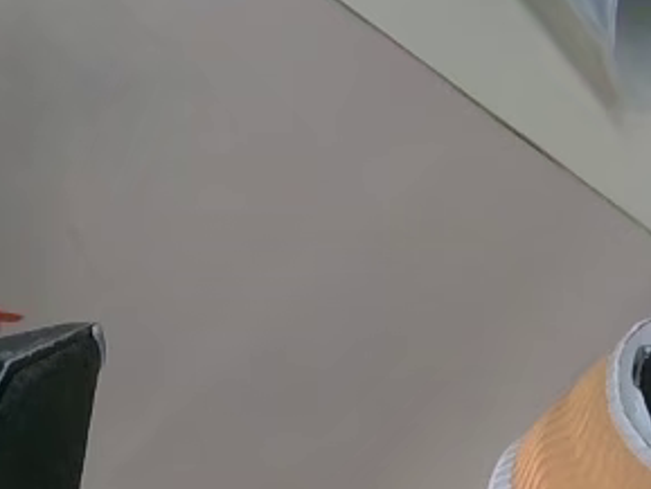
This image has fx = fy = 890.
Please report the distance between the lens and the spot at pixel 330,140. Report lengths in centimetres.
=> Approximately 38.5 centimetres
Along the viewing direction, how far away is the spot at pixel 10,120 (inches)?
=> Approximately 14.3 inches
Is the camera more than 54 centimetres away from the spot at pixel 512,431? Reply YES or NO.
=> NO
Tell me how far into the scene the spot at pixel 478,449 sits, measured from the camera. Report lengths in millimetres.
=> Approximately 304 millimetres
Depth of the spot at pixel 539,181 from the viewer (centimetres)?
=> Approximately 39.1 centimetres
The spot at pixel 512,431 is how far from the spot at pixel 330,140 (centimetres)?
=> Approximately 14.8 centimetres
